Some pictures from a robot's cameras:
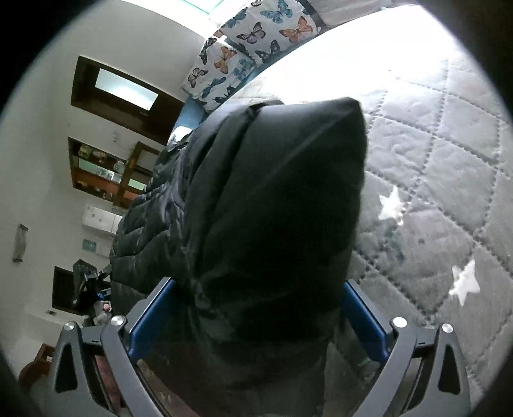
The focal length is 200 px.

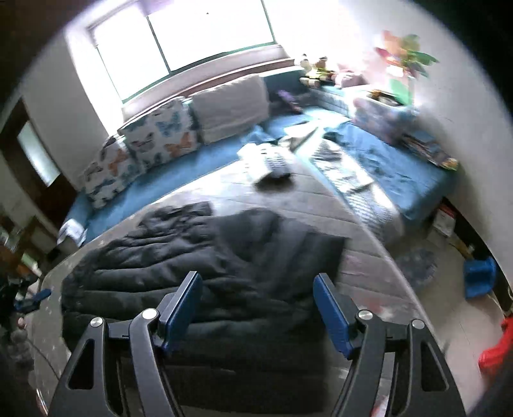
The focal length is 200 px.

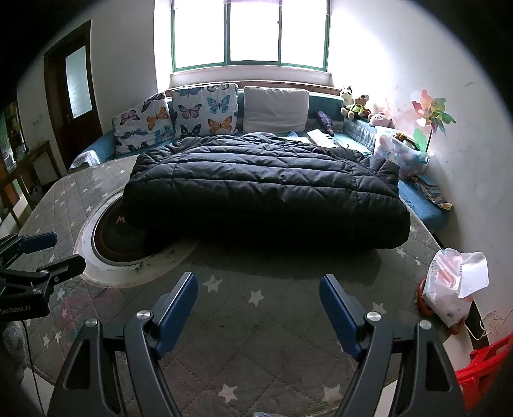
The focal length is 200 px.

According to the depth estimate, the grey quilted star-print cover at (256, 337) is 7.6 inches from the camera.
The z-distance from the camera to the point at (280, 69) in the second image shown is 54.1 inches.
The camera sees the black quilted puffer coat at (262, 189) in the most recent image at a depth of 10.2 inches.
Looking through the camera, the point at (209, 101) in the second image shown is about 52.1 inches away.
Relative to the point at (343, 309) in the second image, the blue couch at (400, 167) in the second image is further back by 23.0 inches.
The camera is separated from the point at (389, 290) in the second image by 7.6 inches.
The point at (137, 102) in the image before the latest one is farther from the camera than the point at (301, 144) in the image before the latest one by 31.7 inches.
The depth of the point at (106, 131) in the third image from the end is 87.6 inches.
